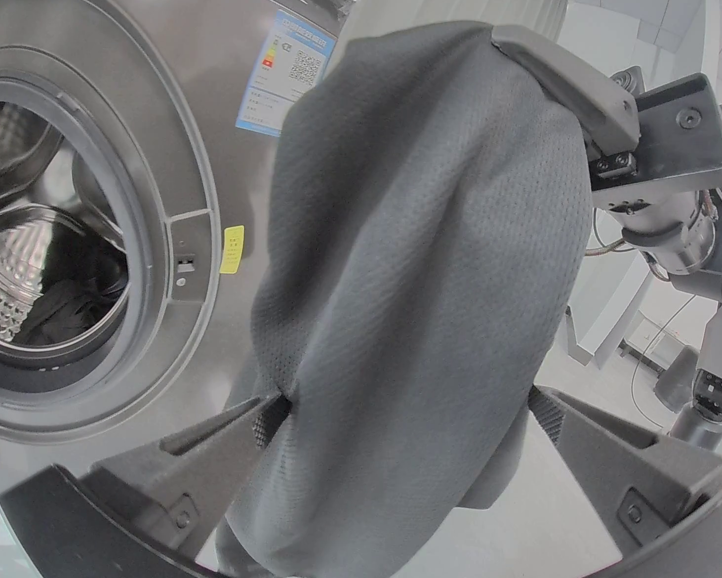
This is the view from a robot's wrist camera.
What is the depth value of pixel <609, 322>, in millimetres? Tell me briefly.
Measured from the camera, pixel <609, 322> is 1151 millimetres away.
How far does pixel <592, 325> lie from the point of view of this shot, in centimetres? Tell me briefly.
Relative to the camera, pixel <592, 325> sits at a depth of 122.0 centimetres.
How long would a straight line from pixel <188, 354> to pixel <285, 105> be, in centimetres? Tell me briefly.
The distance of pixel <188, 354> from pixel <285, 105> is about 29.9 centimetres.
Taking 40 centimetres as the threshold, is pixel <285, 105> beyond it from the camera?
No.
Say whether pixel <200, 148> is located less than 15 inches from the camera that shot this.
Yes.
